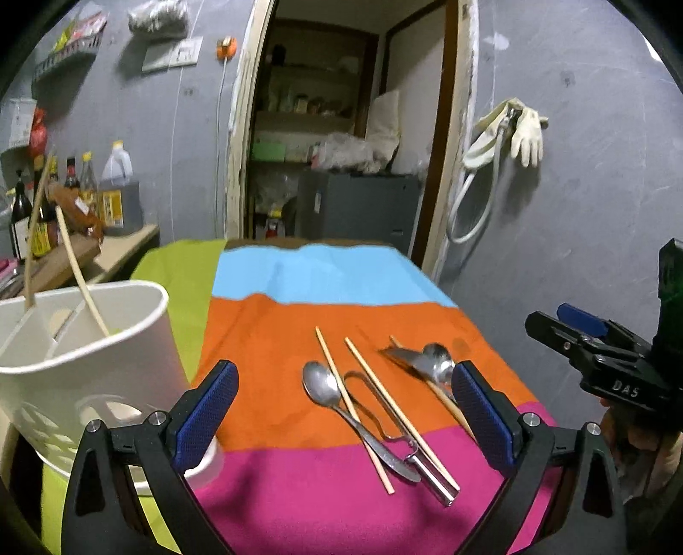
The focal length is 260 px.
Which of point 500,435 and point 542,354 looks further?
point 542,354

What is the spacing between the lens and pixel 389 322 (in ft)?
1.05

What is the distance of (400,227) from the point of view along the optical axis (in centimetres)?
128.0

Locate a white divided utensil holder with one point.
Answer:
(86, 341)

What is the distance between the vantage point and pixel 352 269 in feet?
1.38

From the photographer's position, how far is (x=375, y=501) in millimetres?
133

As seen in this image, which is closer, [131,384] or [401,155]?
[131,384]

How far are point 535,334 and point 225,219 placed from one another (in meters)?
0.73

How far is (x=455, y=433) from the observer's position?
18.6 centimetres

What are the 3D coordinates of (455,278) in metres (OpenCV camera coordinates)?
(0.455, -0.039, 0.994)

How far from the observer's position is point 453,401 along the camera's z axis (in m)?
0.21

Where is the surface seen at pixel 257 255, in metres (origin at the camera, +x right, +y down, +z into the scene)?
(-0.140, -0.053, 0.410)

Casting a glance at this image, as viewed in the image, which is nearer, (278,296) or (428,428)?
(428,428)

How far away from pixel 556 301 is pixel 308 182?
1211 mm

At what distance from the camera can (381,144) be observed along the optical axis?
144.0cm

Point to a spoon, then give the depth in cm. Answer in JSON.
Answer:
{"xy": [324, 389], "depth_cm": 21.3}

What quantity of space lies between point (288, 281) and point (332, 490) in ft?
0.90

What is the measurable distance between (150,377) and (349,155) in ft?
4.10

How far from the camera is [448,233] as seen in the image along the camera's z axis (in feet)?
2.55

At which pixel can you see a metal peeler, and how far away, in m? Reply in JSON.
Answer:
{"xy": [431, 474], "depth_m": 0.151}
